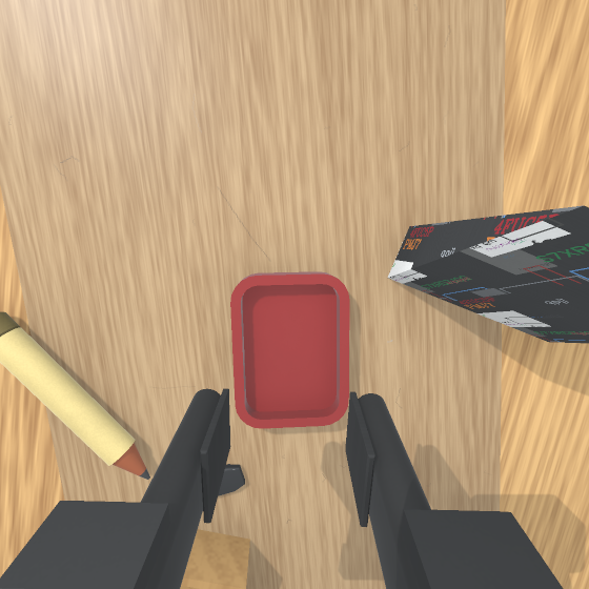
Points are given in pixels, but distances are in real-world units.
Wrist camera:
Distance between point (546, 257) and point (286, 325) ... 10.9 centimeters
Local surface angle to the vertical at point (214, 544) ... 0 deg
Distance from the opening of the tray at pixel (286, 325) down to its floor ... 0.8 centimeters
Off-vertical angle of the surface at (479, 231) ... 0 deg
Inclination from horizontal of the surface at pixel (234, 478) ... 6 deg
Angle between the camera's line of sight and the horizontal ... 81 deg
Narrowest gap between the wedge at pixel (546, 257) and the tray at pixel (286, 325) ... 2.4 centimeters
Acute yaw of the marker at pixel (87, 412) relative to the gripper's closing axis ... 49 deg
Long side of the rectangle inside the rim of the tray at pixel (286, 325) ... 6.7 centimeters
